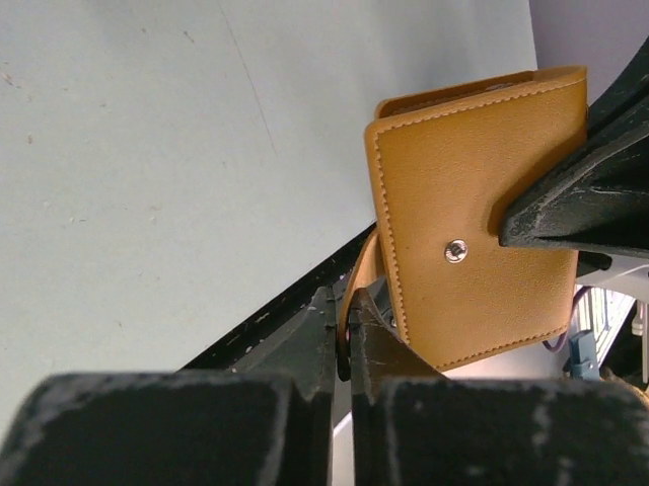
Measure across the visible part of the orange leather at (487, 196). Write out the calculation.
Actual size ~ 10.3 cm
Endpoints: (472, 83), (508, 348)
Size in pixels = sqrt((508 - 472)**2 + (348 - 83)**2) = 267 px
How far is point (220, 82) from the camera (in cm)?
28.2
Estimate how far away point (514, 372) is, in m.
0.627
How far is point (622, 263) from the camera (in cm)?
35.4
